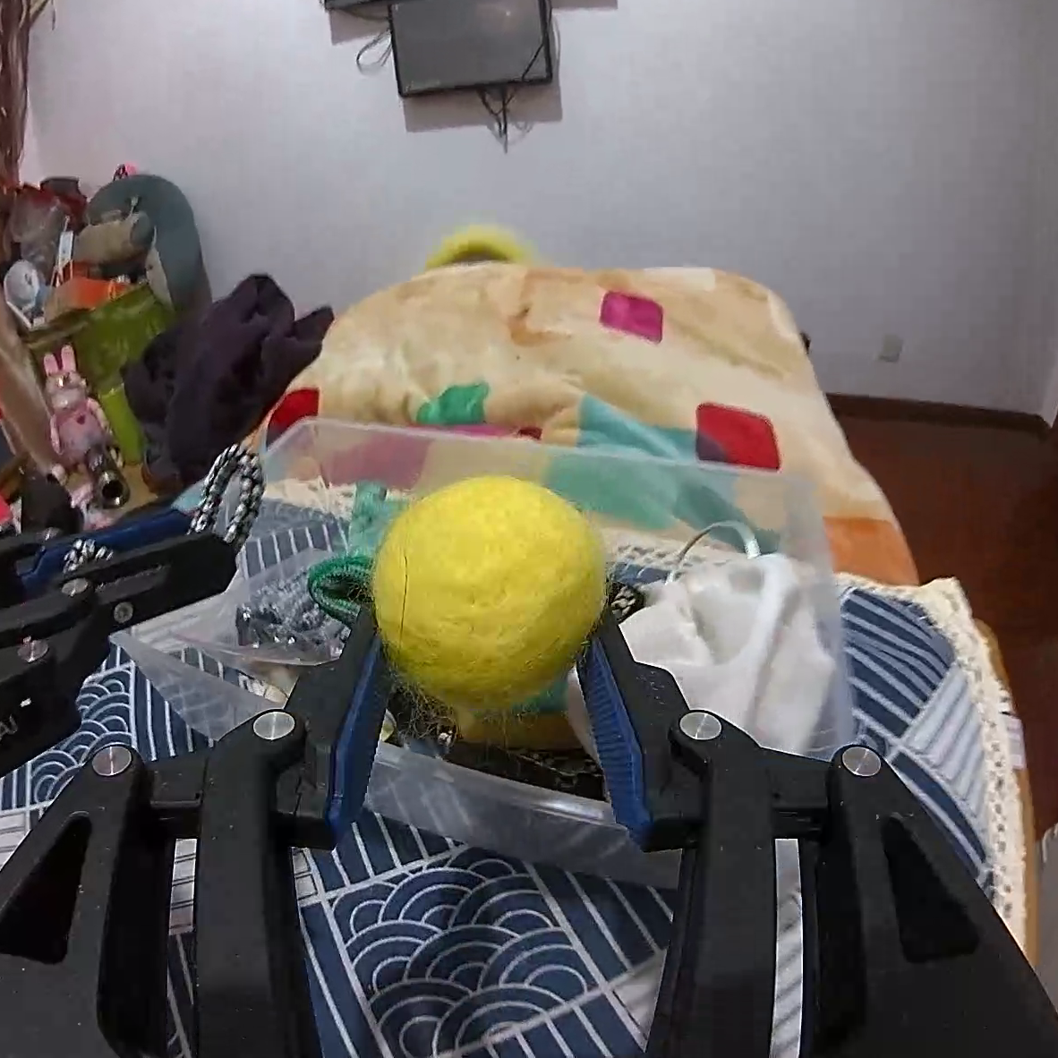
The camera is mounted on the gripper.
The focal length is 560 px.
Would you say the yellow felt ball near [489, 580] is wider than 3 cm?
Yes.
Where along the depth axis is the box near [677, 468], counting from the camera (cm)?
22.8 cm.
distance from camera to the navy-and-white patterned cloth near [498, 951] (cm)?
13.4 cm.
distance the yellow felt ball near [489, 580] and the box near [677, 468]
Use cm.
15.6 cm.
